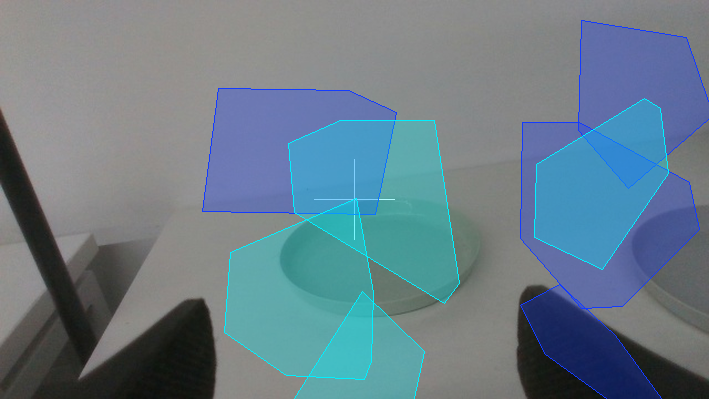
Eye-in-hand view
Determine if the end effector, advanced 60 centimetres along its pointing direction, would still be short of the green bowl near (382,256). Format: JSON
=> {"result": false}
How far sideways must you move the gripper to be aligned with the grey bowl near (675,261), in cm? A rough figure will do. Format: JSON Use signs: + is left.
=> {"left_cm": -25}
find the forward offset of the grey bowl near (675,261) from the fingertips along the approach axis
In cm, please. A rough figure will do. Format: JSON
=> {"result_cm": 25}
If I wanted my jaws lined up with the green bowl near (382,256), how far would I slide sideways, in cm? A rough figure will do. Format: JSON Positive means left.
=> {"left_cm": -2}
